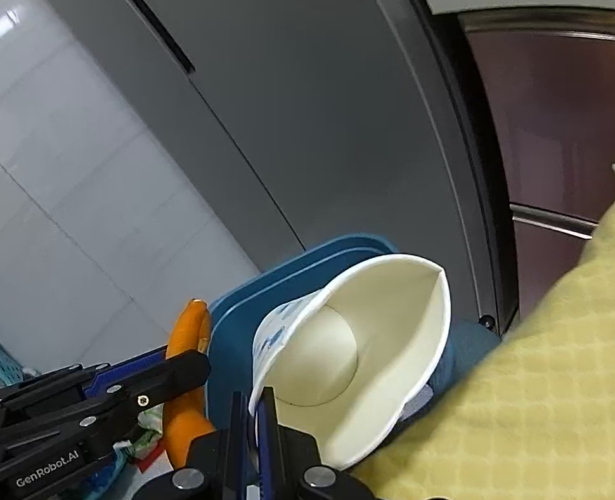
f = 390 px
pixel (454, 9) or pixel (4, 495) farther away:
Pixel (454, 9).
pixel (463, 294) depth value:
28.2 in.
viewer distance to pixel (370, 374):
6.1 in.
